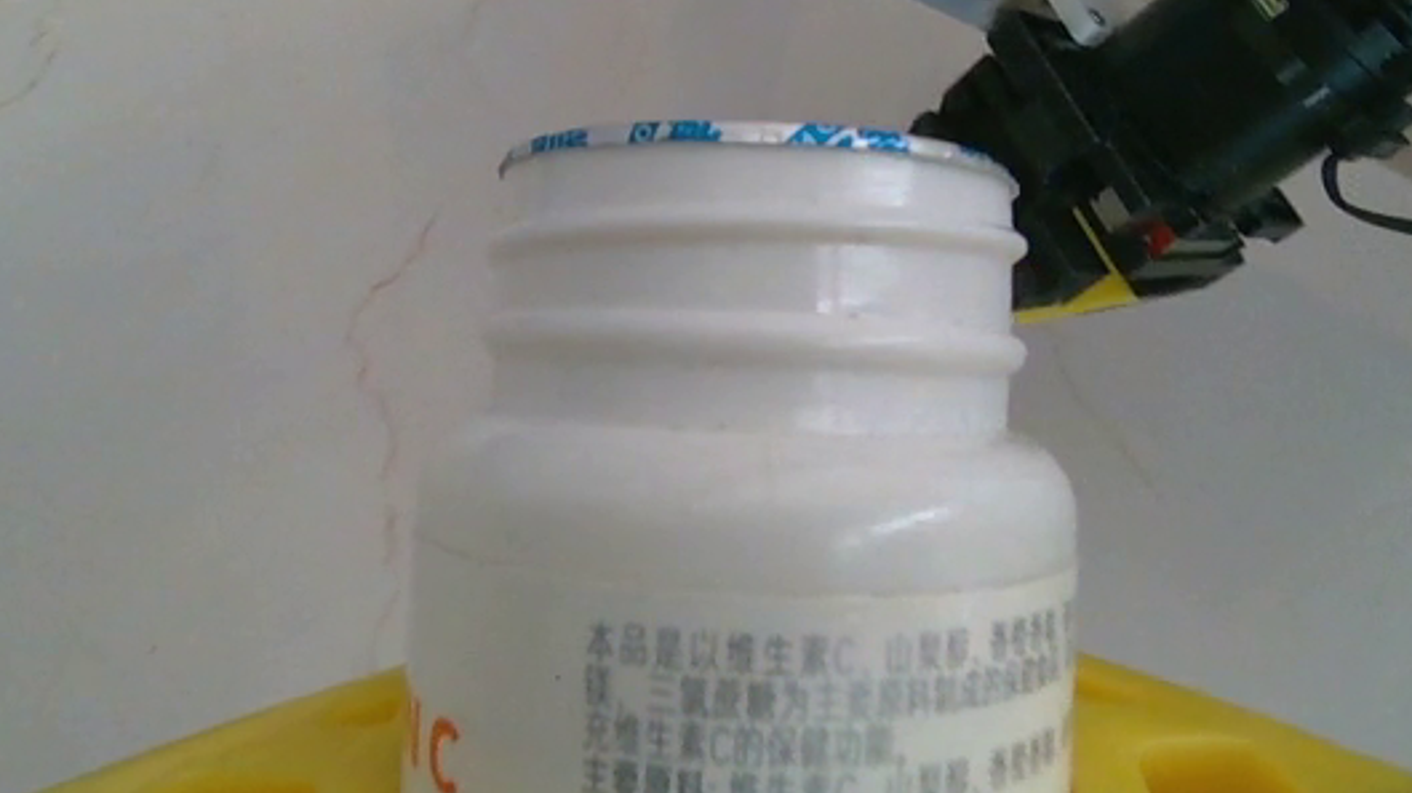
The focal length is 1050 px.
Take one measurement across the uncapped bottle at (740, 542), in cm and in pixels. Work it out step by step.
Actual span ≈ 4.0 cm
Edge pixels: (418, 531), (1075, 555)
Apparent span = √((1075 - 418)² + (555 - 531)²) = 657 px
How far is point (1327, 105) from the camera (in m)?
0.23
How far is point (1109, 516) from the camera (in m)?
0.36
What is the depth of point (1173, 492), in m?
0.37
